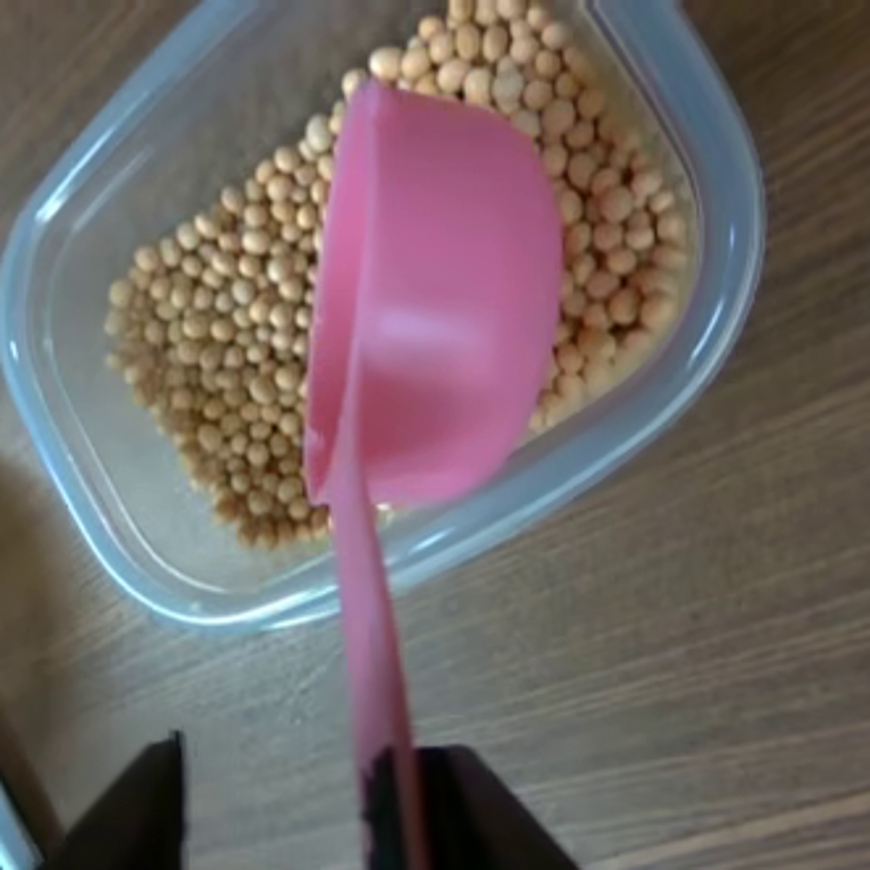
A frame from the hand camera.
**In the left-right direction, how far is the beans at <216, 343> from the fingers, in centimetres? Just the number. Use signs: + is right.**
-2.6

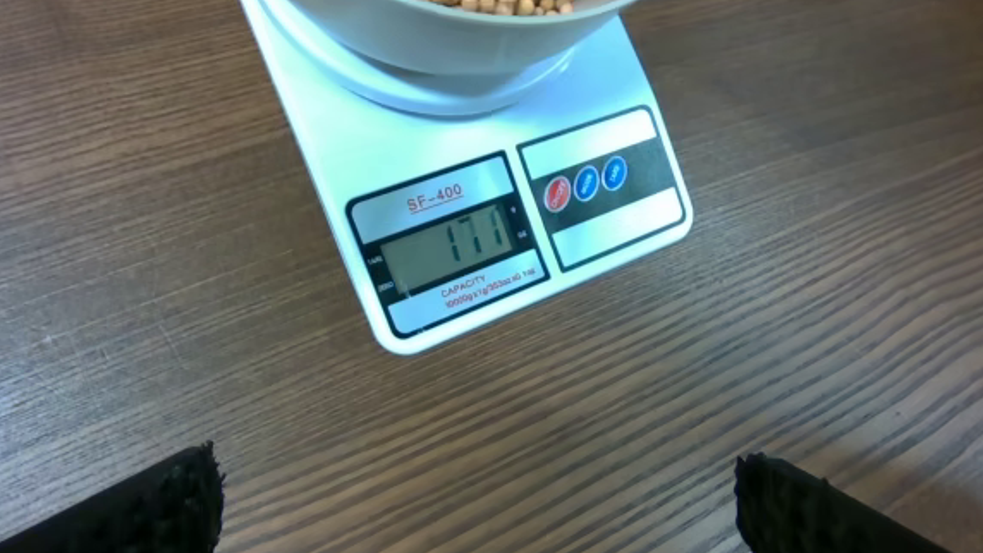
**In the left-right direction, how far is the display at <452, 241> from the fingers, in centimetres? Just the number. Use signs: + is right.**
-1.5

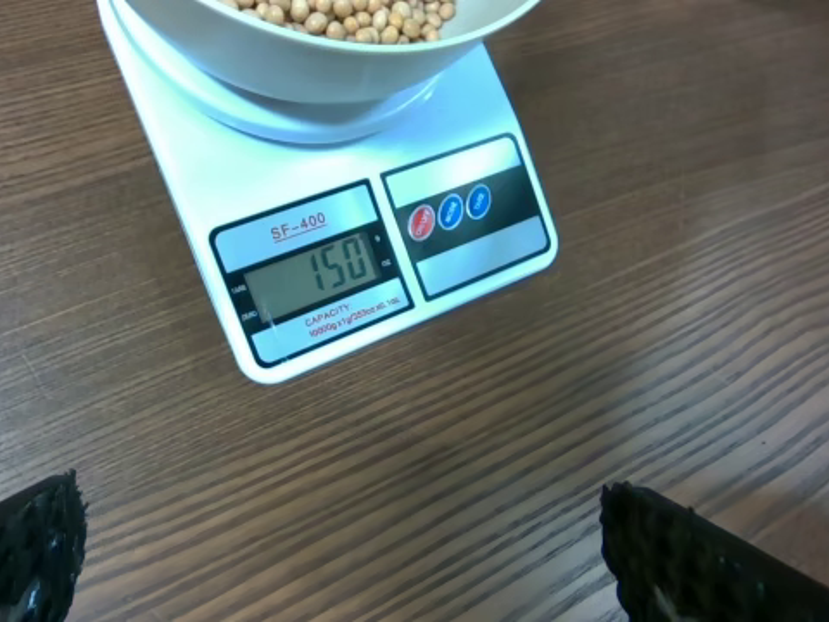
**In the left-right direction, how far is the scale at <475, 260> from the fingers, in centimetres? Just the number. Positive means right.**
5.0

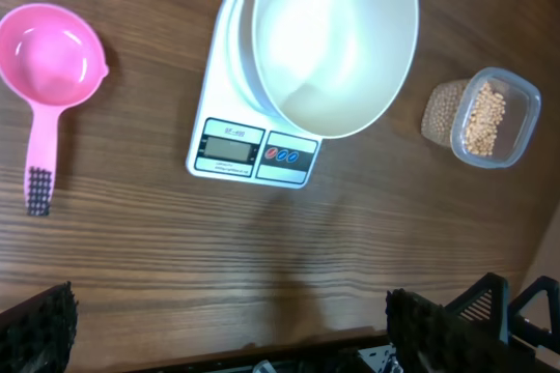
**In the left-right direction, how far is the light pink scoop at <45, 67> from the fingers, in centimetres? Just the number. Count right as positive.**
-16.0

